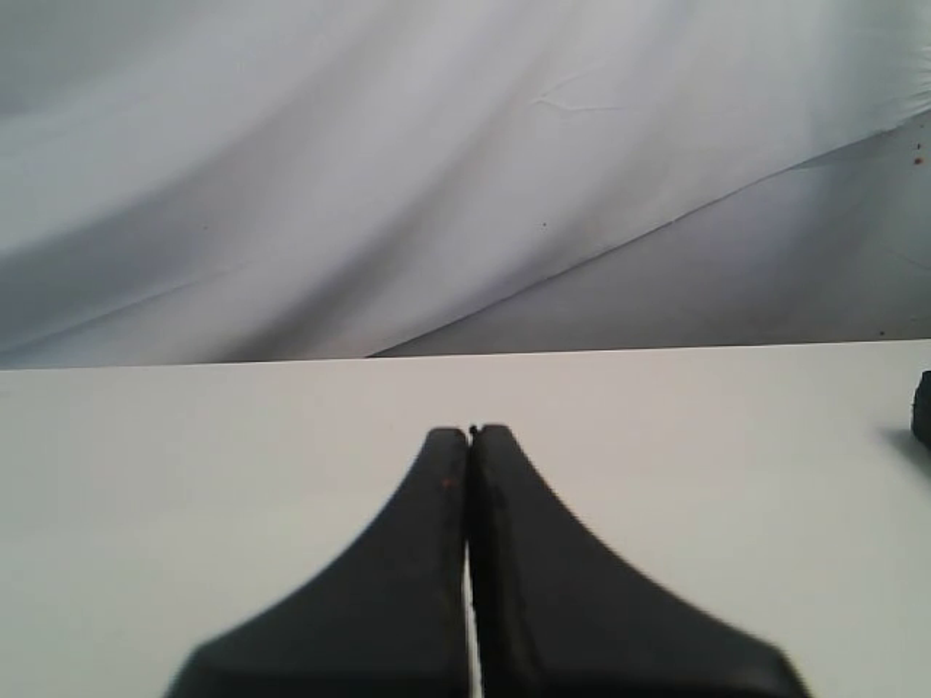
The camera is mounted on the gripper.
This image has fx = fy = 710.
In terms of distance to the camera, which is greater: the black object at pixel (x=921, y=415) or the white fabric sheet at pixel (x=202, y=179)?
The white fabric sheet.
